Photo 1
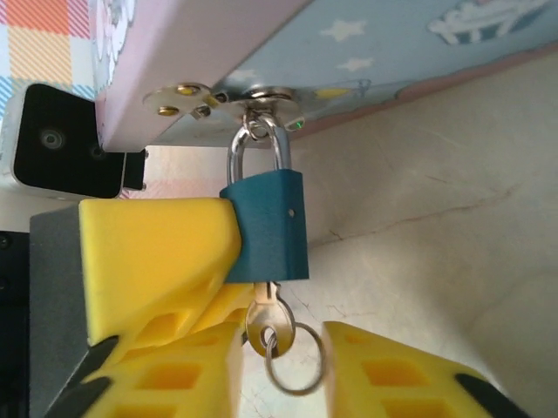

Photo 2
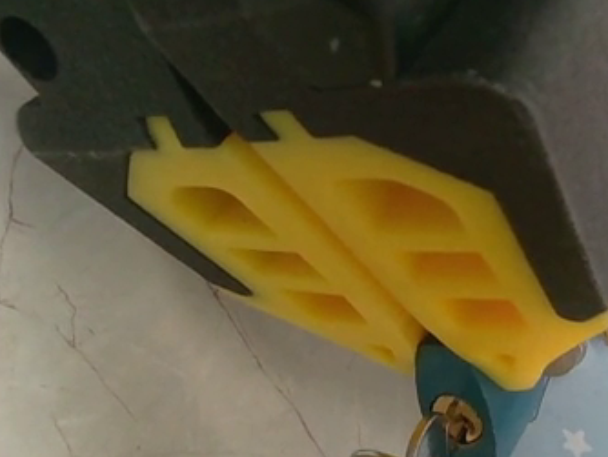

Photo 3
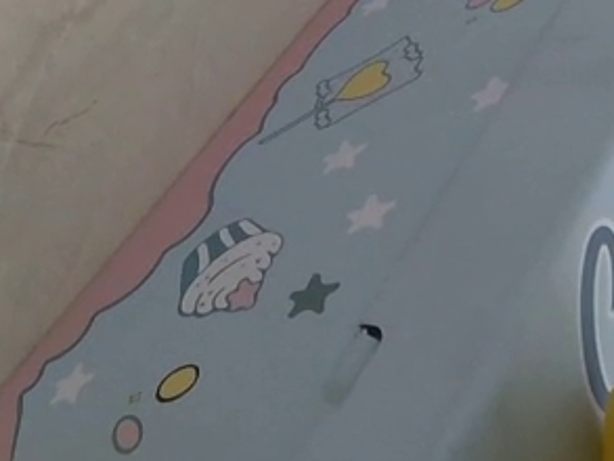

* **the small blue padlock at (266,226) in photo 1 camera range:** 3.0 inches
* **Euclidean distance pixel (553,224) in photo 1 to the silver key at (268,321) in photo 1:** 2.6 inches
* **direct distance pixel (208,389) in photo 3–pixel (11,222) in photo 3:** 1.8 inches
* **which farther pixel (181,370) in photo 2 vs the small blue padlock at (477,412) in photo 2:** pixel (181,370) in photo 2
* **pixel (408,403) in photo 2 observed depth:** 6.5 inches
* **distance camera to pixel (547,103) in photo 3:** 4.1 inches
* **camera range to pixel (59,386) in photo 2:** 5.0 inches
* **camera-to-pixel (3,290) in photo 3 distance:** 4.9 inches
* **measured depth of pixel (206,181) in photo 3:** 5.4 inches
